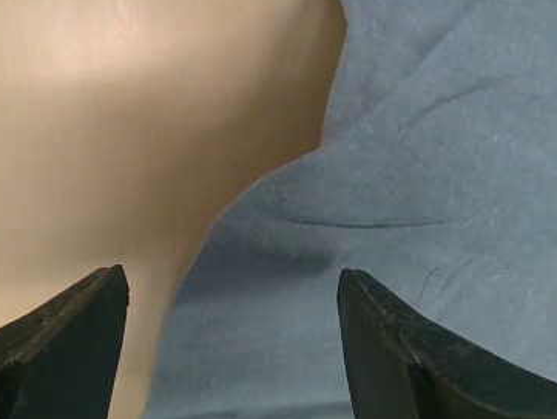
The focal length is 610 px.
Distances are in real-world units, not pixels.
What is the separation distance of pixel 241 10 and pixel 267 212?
0.182 feet

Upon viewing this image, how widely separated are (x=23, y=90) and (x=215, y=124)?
5.3 centimetres

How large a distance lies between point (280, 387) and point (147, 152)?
83 millimetres

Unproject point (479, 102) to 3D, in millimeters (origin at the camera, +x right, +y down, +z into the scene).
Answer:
(56, -30, 172)

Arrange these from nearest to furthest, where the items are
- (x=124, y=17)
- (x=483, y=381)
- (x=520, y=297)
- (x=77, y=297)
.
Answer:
(x=483, y=381) < (x=77, y=297) < (x=124, y=17) < (x=520, y=297)

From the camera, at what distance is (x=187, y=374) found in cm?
18.3

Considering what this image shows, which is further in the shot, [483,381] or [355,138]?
[355,138]

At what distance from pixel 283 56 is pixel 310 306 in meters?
0.074

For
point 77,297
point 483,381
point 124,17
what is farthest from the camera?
point 124,17

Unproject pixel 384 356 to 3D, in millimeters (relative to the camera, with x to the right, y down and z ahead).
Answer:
(17, 23, 96)

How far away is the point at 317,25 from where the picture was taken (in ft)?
0.548

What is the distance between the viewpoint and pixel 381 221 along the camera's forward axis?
0.580 feet

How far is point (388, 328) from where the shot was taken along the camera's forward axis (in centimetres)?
10.1

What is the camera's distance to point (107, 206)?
0.175 m

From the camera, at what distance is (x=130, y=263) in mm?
181

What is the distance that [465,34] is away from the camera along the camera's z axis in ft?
0.546

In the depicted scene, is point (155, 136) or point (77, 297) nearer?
point (77, 297)

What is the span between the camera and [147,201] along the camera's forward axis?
6.92 inches

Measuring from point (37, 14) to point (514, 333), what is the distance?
17.2cm

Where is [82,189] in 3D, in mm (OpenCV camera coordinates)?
(-57, -6, 172)

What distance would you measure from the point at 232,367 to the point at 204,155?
65 mm

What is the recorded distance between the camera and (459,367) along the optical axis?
84 millimetres
